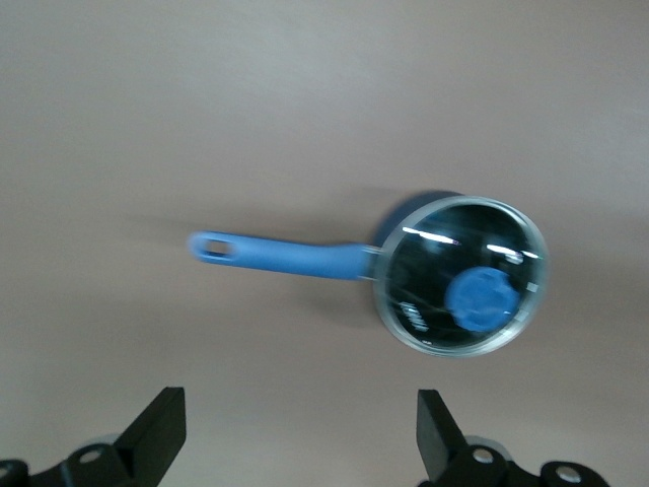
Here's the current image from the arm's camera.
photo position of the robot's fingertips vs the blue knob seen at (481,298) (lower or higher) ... lower
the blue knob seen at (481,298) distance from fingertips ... 235 mm
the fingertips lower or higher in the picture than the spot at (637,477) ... higher
